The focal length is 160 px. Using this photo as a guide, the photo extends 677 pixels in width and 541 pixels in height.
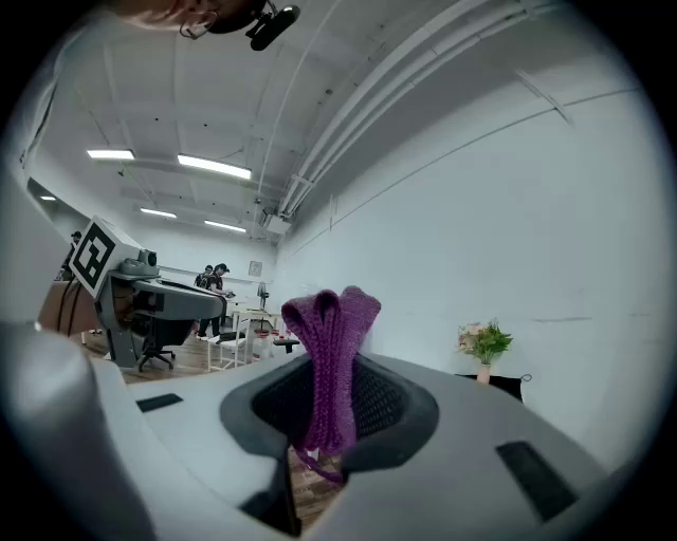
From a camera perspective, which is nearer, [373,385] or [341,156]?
[373,385]

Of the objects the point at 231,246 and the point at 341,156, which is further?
the point at 231,246

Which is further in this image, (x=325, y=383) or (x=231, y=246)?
(x=231, y=246)

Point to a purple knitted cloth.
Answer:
[330,360]

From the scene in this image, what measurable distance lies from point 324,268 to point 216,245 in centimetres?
439.5

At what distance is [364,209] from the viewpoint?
1628 mm

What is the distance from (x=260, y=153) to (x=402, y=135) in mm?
2486

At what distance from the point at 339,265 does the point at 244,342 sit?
1.712 meters

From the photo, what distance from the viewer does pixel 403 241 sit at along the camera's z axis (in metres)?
1.142

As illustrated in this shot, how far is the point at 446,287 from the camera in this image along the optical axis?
815mm

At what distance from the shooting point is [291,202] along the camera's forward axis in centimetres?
280.8

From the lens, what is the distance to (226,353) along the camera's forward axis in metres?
2.107

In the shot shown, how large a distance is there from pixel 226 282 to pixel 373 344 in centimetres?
496.2

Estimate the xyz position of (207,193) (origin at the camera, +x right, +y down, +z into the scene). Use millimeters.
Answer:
(-3252, -1980, 3129)

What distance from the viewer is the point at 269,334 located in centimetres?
223.6

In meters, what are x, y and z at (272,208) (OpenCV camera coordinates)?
(-1.551, -1.527, 3.516)

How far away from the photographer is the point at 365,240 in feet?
5.027

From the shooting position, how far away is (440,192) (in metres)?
0.913
